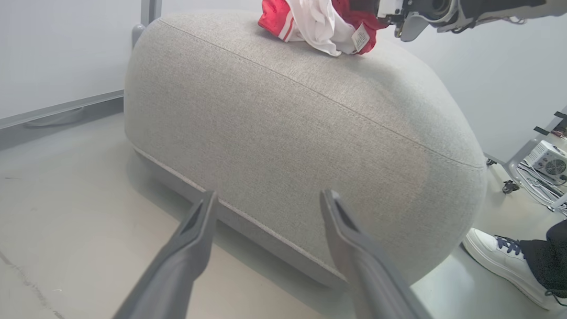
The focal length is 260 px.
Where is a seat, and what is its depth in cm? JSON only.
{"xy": [304, 126], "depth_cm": 30.6}
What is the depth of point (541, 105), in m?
1.06
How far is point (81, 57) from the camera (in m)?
0.54
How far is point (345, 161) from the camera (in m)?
0.30
